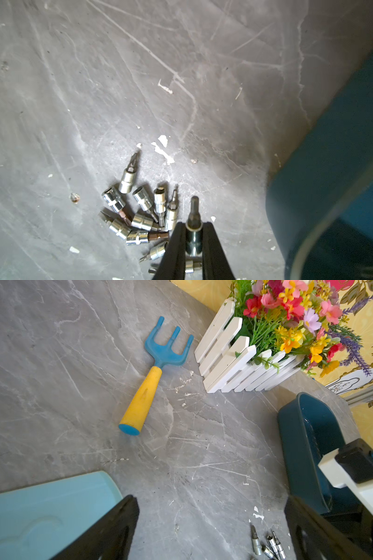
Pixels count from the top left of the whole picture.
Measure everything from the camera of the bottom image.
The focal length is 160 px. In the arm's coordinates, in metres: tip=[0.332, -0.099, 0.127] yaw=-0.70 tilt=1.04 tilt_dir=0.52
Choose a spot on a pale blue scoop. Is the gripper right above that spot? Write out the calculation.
Pale blue scoop: at (44, 510)
Going straight down, the gripper lands at: (158, 502)
Offset right in the picture: about -0.102 m
Offset up in the picture: about -0.005 m
Picture right, in the arm's axes = (cos(yaw), sin(yaw)) = (cos(-0.70), sin(-0.70)) = (0.765, -0.644)
Picture up, in the arm's axes = (-sin(yaw), cos(yaw)) = (0.644, 0.765)
Move = offset right * picture right + offset up * picture up = -0.102 * (0.765, -0.644) + (-0.005) * (0.644, 0.765) = (-0.081, 0.062) m
Target = tip + move = (0.332, -0.099) + (-0.081, 0.062) = (0.251, -0.037) m
Length of the move = sqrt((-0.081)^2 + 0.062^2) = 0.102 m
Lined up (within 0.02 m)? 0.102 >= 0.02, so no
